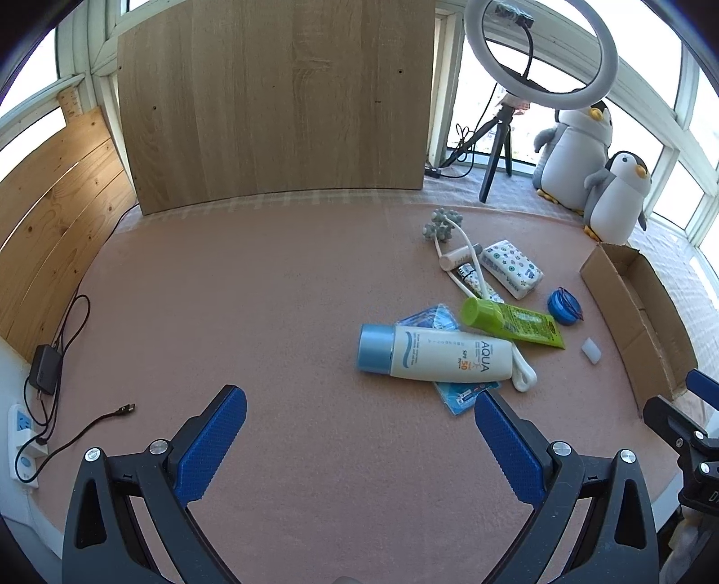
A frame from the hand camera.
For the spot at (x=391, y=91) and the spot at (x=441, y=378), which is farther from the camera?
As for the spot at (x=391, y=91) and the spot at (x=441, y=378), the farther away is the spot at (x=391, y=91).
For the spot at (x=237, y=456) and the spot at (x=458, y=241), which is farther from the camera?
As for the spot at (x=237, y=456) and the spot at (x=458, y=241), the farther away is the spot at (x=458, y=241).
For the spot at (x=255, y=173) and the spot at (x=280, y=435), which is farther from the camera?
As for the spot at (x=255, y=173) and the spot at (x=280, y=435), the farther away is the spot at (x=255, y=173).
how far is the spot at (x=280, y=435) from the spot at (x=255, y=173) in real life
The distance of the spot at (x=255, y=173) from the spot at (x=280, y=435) is about 399 mm.
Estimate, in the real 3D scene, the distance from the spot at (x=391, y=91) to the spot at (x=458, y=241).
The spot at (x=458, y=241) lies at a distance from the spot at (x=391, y=91) of about 254 mm.
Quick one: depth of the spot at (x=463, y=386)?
Measured from the camera, the spot at (x=463, y=386) is 235 mm away.
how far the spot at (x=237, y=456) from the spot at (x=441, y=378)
The distance separating the spot at (x=237, y=456) and the spot at (x=441, y=378) is roughly 190 mm.
